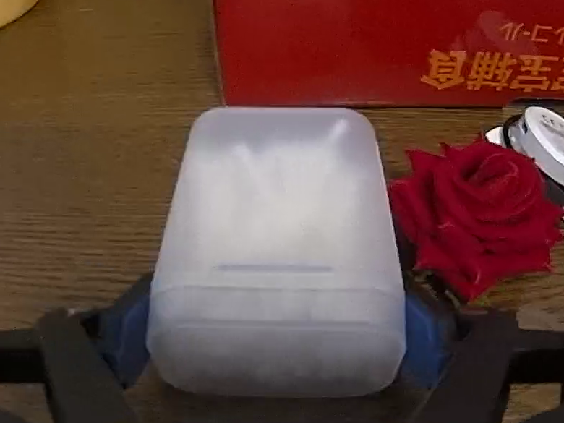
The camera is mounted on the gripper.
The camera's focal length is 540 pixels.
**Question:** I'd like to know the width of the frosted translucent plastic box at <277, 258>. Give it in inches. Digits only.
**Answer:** 2.2

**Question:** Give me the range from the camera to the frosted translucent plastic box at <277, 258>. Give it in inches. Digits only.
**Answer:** 4.6

